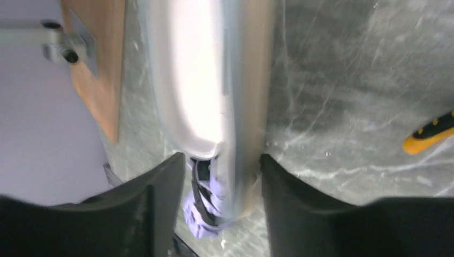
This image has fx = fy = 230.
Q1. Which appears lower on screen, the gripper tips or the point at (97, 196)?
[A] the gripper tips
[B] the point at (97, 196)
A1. [B] the point at (97, 196)

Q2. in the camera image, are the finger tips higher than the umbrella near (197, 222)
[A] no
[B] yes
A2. [B] yes

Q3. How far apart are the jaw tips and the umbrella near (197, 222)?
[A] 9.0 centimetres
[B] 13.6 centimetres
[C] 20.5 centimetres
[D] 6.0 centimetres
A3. [C] 20.5 centimetres

